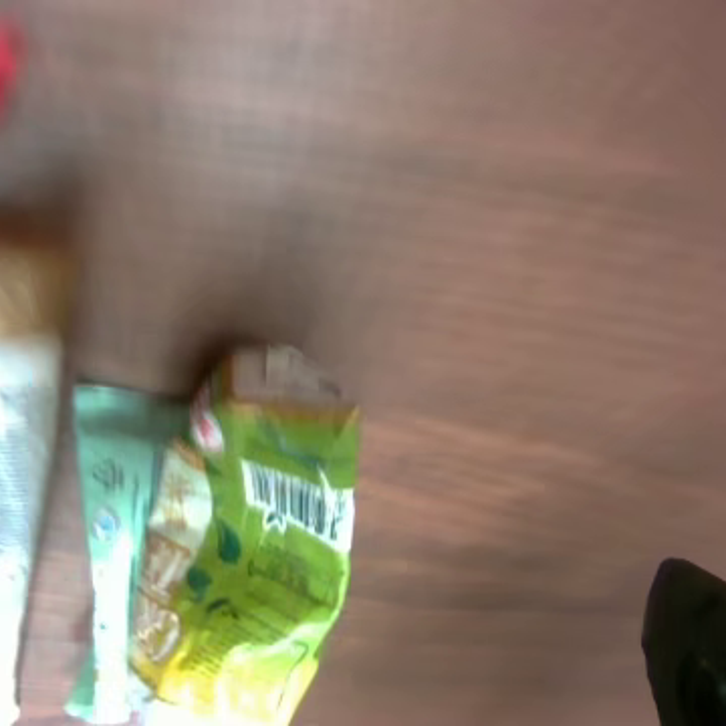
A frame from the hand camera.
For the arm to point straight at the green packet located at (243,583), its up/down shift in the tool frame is 78 millimeters down.
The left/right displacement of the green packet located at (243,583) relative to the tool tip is 14 millimeters to the left.
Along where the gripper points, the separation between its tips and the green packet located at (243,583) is 81 millimeters.
